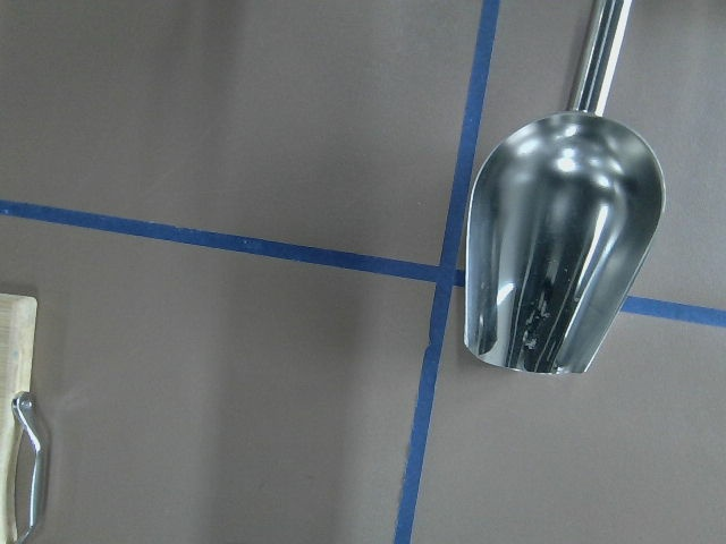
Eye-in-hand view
In this image, the depth of the surface at 118,320 is roughly 0.340 m.
From the viewpoint of this photo, the surface at 81,204 is 0.340 m away.
The surface at 193,436 appears at a camera distance of 0.338 m.
The actual distance between the surface at 425,107 and the surface at 635,86 is close to 0.123 m.
